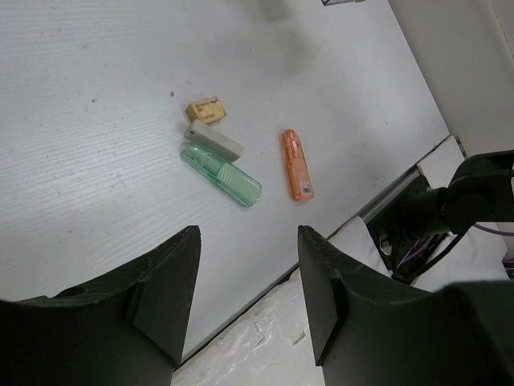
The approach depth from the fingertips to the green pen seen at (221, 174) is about 12.0 centimeters.
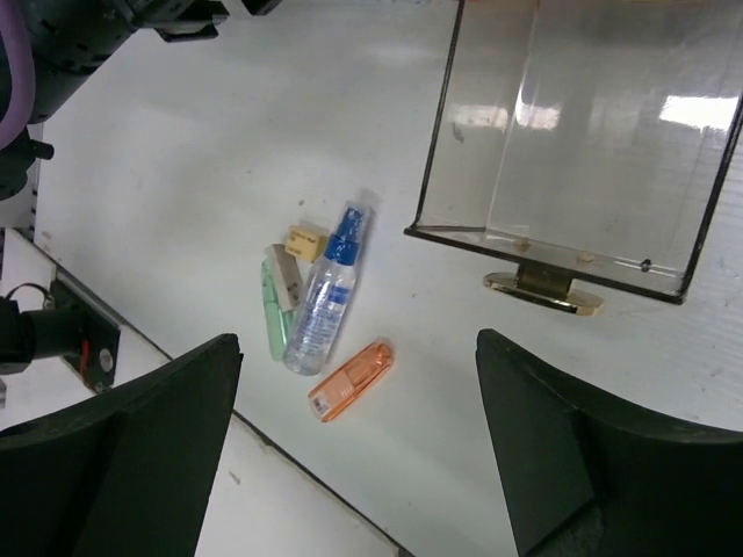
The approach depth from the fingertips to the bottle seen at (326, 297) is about 12.1 centimeters.
